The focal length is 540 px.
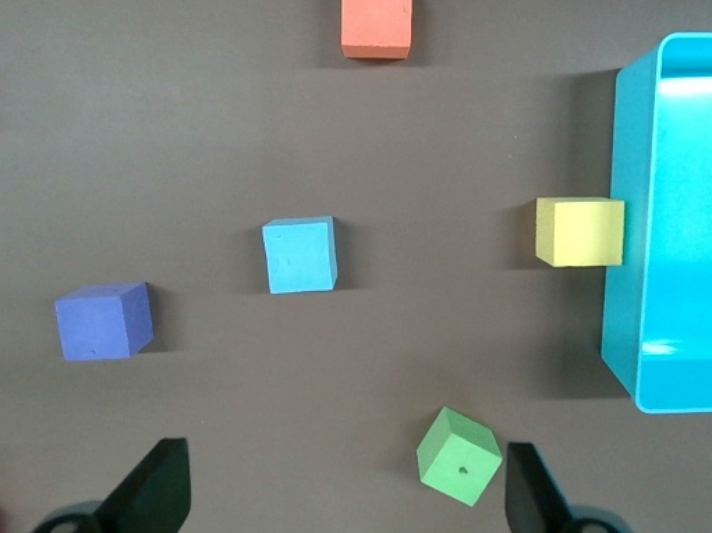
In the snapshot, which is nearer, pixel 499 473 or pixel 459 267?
pixel 459 267

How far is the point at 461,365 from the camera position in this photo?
572 millimetres

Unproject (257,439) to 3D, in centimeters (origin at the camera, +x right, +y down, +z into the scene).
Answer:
(-10.7, 18.8, 59.7)

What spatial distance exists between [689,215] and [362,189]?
0.335m

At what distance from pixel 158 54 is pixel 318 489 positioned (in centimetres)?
48.3

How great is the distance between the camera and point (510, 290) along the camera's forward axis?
55.4 centimetres

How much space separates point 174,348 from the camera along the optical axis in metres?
0.580

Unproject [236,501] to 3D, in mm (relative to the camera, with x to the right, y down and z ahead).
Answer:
(-133, 263, 613)

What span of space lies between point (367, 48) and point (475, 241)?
21.5 cm

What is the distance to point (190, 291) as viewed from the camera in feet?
1.861

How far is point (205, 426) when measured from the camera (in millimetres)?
596

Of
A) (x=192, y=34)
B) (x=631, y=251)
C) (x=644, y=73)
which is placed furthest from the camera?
(x=192, y=34)

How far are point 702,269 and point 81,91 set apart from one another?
0.652 meters

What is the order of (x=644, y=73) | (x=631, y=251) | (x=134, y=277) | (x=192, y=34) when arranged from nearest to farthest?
1. (x=644, y=73)
2. (x=631, y=251)
3. (x=192, y=34)
4. (x=134, y=277)

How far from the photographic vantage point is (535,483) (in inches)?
4.82

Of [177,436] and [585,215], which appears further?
[177,436]

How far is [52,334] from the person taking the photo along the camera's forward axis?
582 millimetres

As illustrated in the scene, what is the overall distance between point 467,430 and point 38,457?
46.8cm

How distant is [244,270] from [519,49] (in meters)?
0.350

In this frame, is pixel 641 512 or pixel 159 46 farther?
pixel 641 512

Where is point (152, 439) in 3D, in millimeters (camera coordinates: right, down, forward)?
(-221, 188, 602)

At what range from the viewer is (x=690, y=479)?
0.587 meters

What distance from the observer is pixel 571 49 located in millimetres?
505
